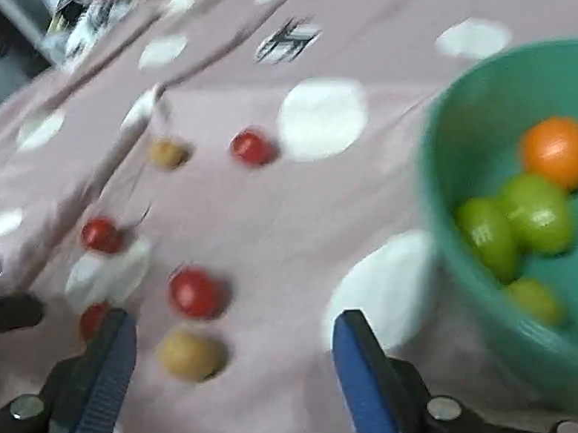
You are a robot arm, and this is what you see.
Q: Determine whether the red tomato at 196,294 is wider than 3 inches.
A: No.
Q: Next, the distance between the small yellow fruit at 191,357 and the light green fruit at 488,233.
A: Approx. 6 inches.
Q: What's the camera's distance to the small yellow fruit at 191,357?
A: Approx. 9 inches.
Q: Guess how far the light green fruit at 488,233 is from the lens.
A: Approx. 8 inches.
